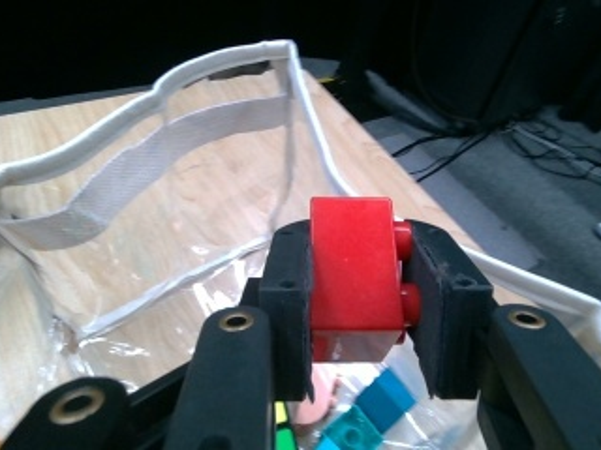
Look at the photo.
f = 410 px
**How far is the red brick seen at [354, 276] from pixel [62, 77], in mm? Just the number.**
1113

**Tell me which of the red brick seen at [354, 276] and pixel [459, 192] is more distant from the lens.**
pixel [459, 192]

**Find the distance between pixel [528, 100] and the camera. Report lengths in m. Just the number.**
1.610

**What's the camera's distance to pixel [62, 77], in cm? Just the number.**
98.1

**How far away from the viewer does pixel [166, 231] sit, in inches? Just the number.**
15.6

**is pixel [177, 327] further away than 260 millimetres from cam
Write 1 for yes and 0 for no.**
1

